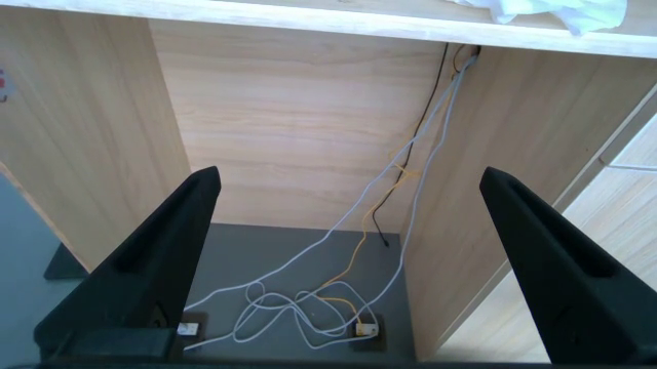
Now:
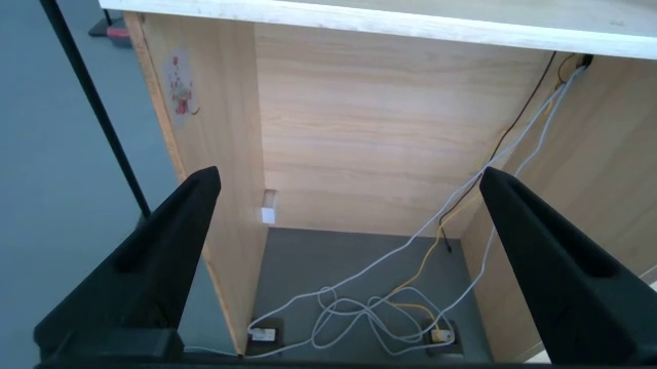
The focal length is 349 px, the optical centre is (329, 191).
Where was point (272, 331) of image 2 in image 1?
[195, 325]
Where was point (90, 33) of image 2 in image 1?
hidden
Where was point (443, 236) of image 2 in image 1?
[378, 230]
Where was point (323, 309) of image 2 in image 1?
[249, 303]
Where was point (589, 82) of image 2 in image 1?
[478, 71]
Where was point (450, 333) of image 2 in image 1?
[374, 327]
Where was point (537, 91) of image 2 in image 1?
[439, 82]
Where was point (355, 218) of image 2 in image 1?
[291, 213]
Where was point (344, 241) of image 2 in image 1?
[281, 236]
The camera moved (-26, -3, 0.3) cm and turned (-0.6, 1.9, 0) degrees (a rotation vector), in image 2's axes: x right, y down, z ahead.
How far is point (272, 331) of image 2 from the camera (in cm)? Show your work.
Match in image 1: (195, 325)
Lens distortion: small
With the camera's turn undone = (195, 325) rotated by (0.6, -1.9, 0) degrees = (182, 323)
Shift in x = 182 − 272 = -90 px
Pixels from centre = 182 − 329 = -147 px
Depth = (focal length × move right − pixels from centre × move ahead) ÷ shift = (349 × (-26) − (-147) × 0.3) ÷ (-90) = (-9074 − (-44.1)) ÷ (-90) = -9029.9 ÷ (-90) = 100.3 cm
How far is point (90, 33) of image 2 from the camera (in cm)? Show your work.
Match in image 1: hidden, so can't triangulate
Depth by eye ≈ 180.8 cm
